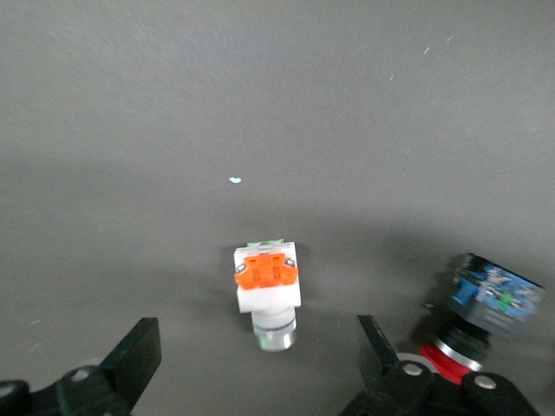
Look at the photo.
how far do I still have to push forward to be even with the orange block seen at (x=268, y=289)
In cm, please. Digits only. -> 3.5
